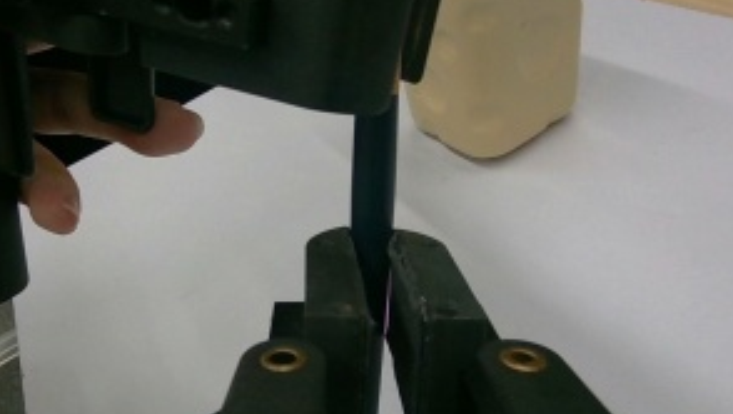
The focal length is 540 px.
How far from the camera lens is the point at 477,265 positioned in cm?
27.7

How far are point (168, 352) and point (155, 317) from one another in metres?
0.029

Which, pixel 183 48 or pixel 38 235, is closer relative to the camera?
pixel 183 48

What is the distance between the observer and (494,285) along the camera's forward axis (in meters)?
0.264

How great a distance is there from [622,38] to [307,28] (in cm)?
37.9

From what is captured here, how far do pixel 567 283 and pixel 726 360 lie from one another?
0.066 metres

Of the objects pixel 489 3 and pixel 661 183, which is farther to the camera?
pixel 661 183

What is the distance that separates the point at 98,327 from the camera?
11.95 inches

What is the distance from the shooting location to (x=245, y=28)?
0.076 metres

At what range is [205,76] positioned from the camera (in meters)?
0.086

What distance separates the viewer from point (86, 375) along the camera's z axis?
279mm

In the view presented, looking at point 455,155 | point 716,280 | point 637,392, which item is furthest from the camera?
point 455,155

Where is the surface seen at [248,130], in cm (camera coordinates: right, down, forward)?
(-9.4, -6.0, 42.7)

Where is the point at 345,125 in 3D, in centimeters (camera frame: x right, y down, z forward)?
(-1.6, -5.8, 39.8)

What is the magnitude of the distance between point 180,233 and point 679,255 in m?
0.282

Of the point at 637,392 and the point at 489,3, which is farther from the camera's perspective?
the point at 489,3

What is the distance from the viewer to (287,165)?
0.378 metres

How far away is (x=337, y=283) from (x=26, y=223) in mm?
421

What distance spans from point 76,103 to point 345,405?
13.0cm

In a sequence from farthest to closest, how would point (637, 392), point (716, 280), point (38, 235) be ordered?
point (38, 235) → point (716, 280) → point (637, 392)

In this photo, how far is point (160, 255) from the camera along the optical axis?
338 mm

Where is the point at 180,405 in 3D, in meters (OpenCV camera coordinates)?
(-0.091, 0.097, 0.252)

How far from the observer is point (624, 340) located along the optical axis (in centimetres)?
22.9
